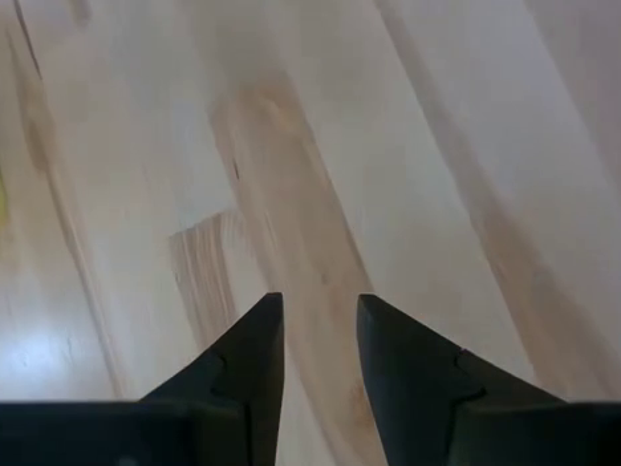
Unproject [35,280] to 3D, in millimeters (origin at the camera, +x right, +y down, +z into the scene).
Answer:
(-154, 27, 228)

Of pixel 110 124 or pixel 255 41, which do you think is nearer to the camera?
pixel 255 41

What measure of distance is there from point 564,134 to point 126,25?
205mm

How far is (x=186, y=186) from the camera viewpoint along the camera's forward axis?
0.662ft

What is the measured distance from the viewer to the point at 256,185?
0.627 feet

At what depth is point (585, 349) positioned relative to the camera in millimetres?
154

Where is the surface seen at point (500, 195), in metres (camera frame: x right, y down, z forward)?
(0.070, -0.014, 0.163)

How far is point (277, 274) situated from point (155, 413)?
15.4 centimetres

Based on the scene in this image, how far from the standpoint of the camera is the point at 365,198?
0.582 ft

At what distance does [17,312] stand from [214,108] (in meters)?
0.163

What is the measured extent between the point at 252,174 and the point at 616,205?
13.7 centimetres

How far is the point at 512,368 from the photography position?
16.1 centimetres

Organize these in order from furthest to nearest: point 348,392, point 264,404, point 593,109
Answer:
point 348,392, point 593,109, point 264,404

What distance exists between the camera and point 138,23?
0.211 meters

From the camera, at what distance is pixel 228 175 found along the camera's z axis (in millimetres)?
195

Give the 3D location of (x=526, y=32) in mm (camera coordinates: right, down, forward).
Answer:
(78, -73, 162)

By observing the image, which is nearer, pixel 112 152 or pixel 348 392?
pixel 348 392

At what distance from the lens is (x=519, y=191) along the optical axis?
16.1cm

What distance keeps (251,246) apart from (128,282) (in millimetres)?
71

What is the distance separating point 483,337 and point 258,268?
95mm

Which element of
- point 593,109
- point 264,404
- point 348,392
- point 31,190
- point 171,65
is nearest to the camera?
point 264,404

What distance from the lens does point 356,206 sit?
17.8 cm
